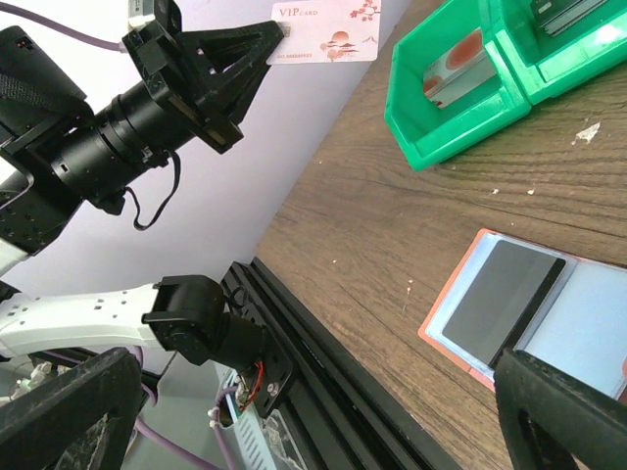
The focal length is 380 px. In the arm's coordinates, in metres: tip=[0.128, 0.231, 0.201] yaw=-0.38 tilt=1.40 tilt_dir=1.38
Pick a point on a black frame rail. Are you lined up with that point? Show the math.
Black frame rail: pixel (372, 392)
Where the gripper would land if lowered straight down: below the picture
Gap right in the picture ≈ -0.142 m
Gap up in the picture ≈ 0.119 m
Picture right, in the arm's axes = (cos(yaw), sin(yaw)) = (cos(-0.38), sin(-0.38)) = (0.929, -0.371)
Picture up, in the arm's axes = (-sin(yaw), cos(yaw)) = (0.371, 0.929)
Move = gap right * picture right + gap up * picture up = -0.142 * (0.929, -0.371) + 0.119 * (0.371, 0.929) = (-0.088, 0.163) m
New position = tip + move = (0.128, 0.231) + (-0.088, 0.163) = (0.040, 0.394) m
Length of the move = sqrt((-0.088)^2 + 0.163^2) = 0.185 m
Lined up (within 0.02 m)? 0.185 >= 0.02, so no
